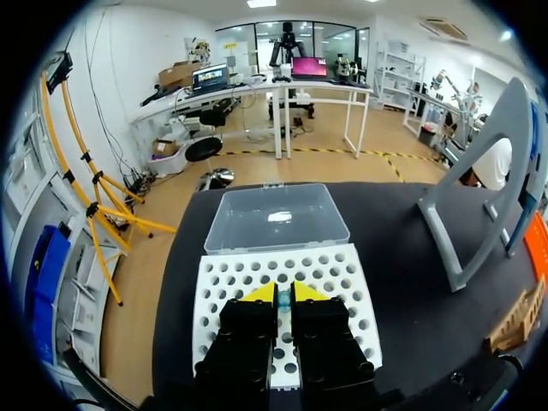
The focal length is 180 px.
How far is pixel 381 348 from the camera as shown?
129 millimetres

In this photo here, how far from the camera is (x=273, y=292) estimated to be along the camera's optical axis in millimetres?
98

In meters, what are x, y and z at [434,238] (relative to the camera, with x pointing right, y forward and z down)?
(0.231, 0.204, 0.037)

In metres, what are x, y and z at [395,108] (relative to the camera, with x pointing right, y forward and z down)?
(2.709, 3.219, -2.567)

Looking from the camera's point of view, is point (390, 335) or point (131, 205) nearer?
point (390, 335)

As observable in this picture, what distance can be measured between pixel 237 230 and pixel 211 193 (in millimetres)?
110

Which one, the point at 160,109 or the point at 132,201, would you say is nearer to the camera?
the point at 160,109

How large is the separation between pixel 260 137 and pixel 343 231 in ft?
7.178

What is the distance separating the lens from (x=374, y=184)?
0.288m

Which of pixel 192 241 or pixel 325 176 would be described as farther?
pixel 325 176

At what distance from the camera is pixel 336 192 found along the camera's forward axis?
277 mm

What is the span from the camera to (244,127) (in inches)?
94.87

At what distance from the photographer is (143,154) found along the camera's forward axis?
1.662 m

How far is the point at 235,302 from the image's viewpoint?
85 millimetres

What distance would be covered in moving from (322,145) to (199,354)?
2.052 meters

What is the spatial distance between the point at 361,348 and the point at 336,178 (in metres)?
1.526

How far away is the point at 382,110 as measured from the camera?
3.063m
